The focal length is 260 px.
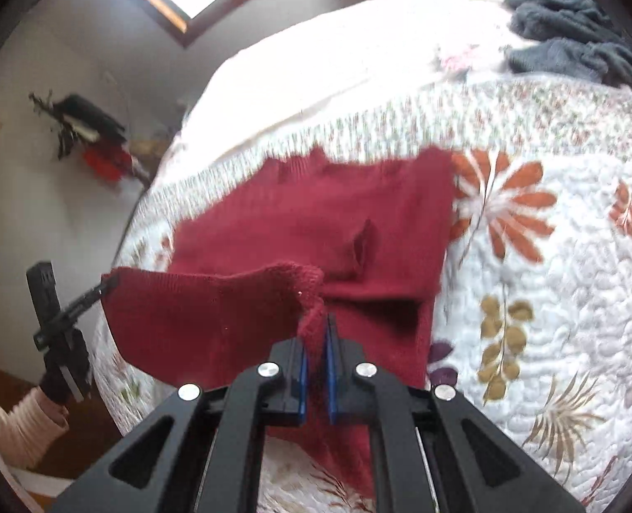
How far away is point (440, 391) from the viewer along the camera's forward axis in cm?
6.4

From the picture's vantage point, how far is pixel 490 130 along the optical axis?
0.803ft

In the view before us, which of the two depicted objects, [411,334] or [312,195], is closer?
[411,334]

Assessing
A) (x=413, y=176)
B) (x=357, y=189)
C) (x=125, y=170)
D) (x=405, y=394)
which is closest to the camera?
(x=405, y=394)

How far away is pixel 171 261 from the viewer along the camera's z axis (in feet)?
1.57

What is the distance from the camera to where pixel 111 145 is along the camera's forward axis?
55.56 inches

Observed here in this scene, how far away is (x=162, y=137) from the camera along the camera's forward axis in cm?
209.1

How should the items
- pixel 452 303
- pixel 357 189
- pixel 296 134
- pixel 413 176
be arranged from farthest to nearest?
pixel 296 134 > pixel 357 189 > pixel 413 176 > pixel 452 303

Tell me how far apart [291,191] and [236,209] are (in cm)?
11.9

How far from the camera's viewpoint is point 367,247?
283 millimetres

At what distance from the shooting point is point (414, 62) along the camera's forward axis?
1.261 ft

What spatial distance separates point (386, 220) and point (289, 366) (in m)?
0.23

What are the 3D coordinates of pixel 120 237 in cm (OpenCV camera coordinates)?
(-178.2, -17.7, 182.3)

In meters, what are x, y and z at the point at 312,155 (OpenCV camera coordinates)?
(-0.006, -0.168, 0.403)

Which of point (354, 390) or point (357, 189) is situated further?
point (357, 189)

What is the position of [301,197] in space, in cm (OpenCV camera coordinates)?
(-2.3, -9.0, 38.0)

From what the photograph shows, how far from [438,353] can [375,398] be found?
16.1 centimetres

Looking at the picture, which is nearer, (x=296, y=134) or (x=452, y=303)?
(x=452, y=303)

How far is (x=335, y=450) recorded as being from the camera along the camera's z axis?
101 mm

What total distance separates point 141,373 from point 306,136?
23.10 inches

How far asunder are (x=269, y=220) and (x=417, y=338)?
0.28m

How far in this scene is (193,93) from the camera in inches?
72.85

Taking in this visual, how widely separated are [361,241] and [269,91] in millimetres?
636
